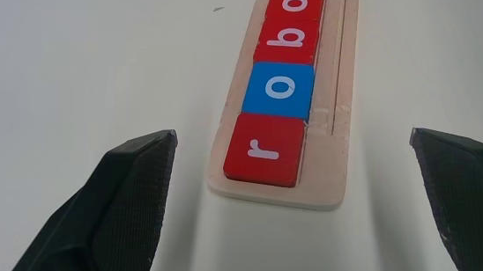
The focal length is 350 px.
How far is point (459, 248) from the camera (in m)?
0.079
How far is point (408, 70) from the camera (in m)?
0.159
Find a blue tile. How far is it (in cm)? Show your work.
Pixel: (279, 86)
Edge pixels: (248, 85), (311, 92)
Size in the image = sqrt((311 - 248)**2 + (92 - 85)**2) = 63 px
Actual size ~ 2.8 cm
Depth = focal length * actual size / size in the image = 350 * 2.8 / 63 = 15.6 cm
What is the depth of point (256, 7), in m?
0.191
